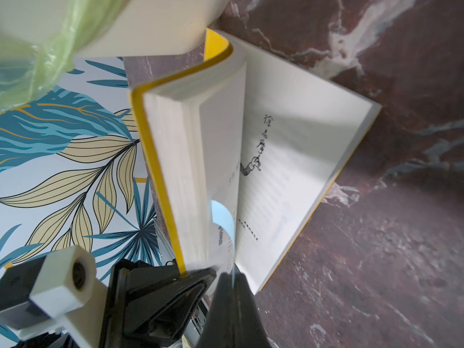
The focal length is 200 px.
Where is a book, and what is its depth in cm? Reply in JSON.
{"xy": [287, 141], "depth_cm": 13.6}
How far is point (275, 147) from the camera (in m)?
0.145
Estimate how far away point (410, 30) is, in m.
0.078
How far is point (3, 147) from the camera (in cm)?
45.4
